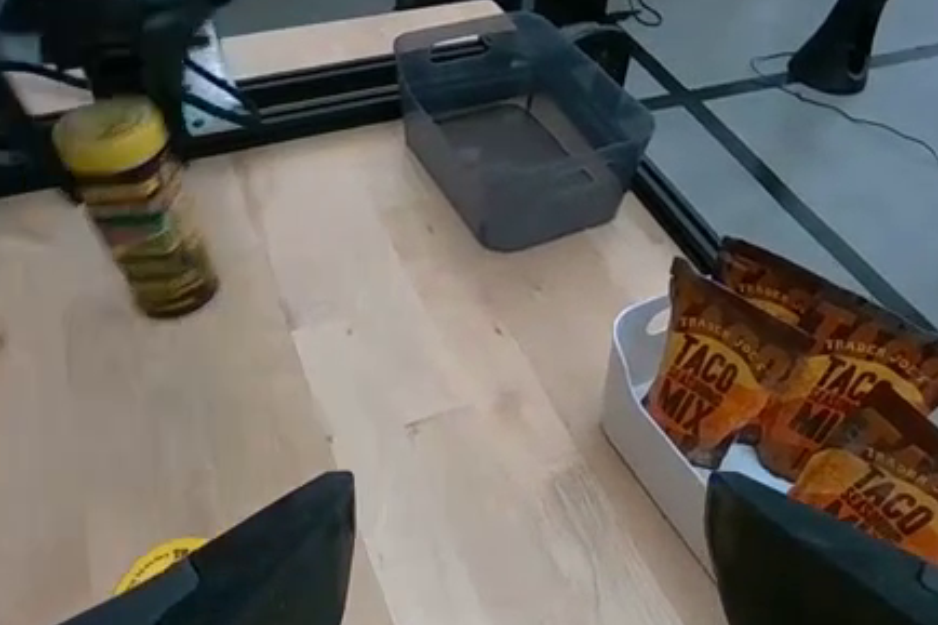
In a NumPy image array indexed as img[row, col] with row 0 at the top, is the row index of the carried packet at [893, 479] larger than that of the orange-brown foil packet at [874, 349]? Answer: yes
Would shifting the gripper slightly leftward, as seen by the camera, bring it nearer to the orange-brown foil packet at [874, 349]? Answer: no
In top-left-origin pixel coordinates, would checking whether the y of the orange-brown foil packet at [874, 349] exceeds the y of the carried packet at [893, 479] return true? Answer: no
Is the pixel column number of the carried packet at [893, 479] lower than that of the image's centre column? Answer: no
